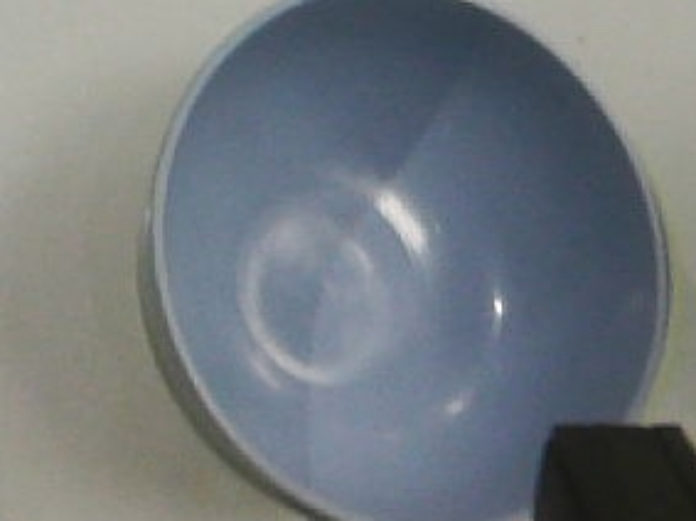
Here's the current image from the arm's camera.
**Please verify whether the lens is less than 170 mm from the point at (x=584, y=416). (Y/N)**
N

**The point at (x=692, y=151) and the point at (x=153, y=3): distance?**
~171 mm

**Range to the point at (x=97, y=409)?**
It's 330 mm away.

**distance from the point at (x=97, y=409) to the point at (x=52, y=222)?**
My estimate is 55 mm.

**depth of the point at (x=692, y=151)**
377 mm.

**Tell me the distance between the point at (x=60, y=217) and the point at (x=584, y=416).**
153 mm or so.

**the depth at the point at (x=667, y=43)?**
Approximately 383 mm.

